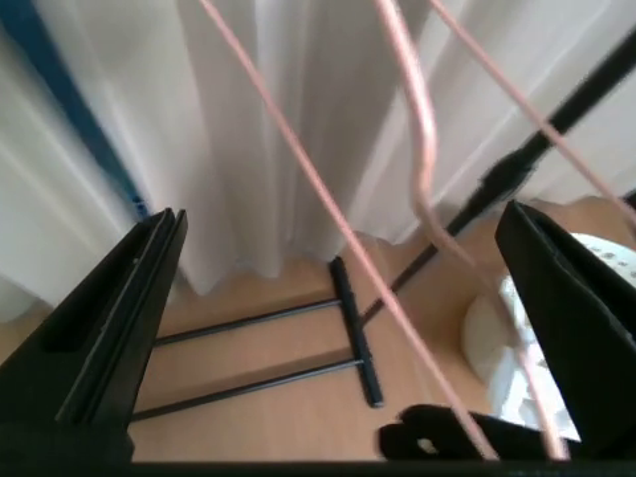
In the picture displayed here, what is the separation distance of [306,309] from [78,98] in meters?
0.829

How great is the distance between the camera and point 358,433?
1080 millimetres

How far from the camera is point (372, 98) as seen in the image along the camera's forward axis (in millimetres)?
624

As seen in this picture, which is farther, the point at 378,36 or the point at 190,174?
the point at 190,174

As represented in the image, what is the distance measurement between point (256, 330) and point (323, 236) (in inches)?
12.29

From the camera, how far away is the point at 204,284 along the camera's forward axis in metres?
1.093

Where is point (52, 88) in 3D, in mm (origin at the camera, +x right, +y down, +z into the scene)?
(-281, -159, 450)

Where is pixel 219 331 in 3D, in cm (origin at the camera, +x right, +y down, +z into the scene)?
(-26.1, 24.6, 114.1)

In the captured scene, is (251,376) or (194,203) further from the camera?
(251,376)

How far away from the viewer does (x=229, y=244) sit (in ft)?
3.445

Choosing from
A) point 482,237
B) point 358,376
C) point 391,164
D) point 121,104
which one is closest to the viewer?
point 121,104

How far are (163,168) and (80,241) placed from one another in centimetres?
35.6

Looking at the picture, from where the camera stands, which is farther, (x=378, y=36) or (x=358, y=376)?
(x=358, y=376)

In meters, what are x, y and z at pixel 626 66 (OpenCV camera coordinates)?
(0.205, -0.114, 0.290)

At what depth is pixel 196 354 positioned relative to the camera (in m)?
1.113

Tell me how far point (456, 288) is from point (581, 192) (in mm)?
511

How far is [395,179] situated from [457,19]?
16.79 inches

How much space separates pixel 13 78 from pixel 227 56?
212 millimetres

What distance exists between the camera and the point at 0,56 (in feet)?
1.265

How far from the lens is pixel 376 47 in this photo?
0.543 m

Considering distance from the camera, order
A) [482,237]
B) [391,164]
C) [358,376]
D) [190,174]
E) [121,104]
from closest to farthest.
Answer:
1. [121,104]
2. [190,174]
3. [391,164]
4. [358,376]
5. [482,237]

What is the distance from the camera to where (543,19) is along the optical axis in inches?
22.13

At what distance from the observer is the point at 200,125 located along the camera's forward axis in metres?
0.619
